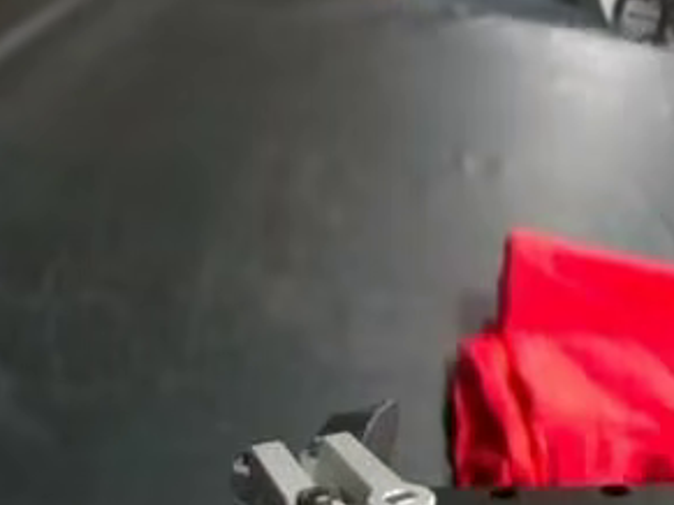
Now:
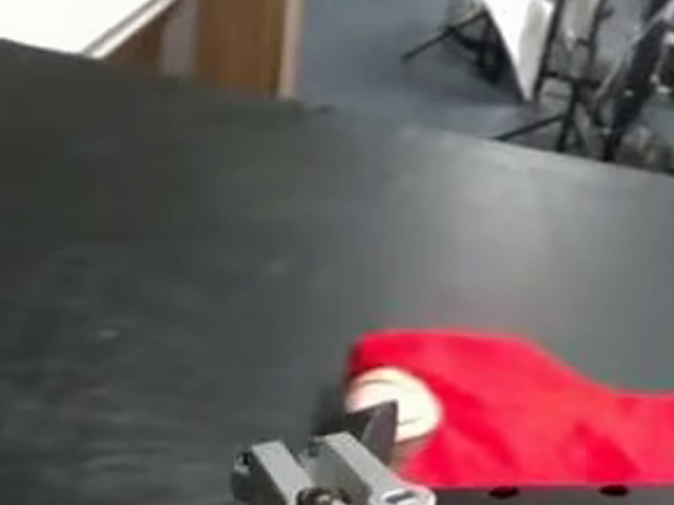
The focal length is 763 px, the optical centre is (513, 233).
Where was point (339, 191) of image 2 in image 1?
[511, 91]
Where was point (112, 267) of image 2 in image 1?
[319, 160]
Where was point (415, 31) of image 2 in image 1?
out of view
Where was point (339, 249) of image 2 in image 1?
[525, 147]
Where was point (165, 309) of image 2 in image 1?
[379, 201]
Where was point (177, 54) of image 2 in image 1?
out of view
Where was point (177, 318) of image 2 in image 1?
[392, 210]
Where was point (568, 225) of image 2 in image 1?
out of view
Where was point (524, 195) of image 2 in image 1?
out of view
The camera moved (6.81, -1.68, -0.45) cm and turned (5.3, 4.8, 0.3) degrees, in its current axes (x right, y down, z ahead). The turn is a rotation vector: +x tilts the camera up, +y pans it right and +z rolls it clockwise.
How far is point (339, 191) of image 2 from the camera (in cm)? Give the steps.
In image 1: (511, 91)
Lens distortion: small
With the camera's turn undone = (511, 91) rotated by (-5.3, -4.8, -0.3) degrees = (447, 163)
Shift in x = 447 - 339 = 108 px
Pixels from centre = 447 - 513 = -66 px
Depth = (focal length × move right - pixels from centre × move ahead) / shift = (763 × 6.81 - (-66) × (-0.45)) / 108 = (5196.03 - 29.7) / 108 = 5166.33 / 108 = 47.8 cm
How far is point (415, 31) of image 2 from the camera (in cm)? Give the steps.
In image 1: out of view, so can't triangulate
Estimated depth ≈ 372.9 cm
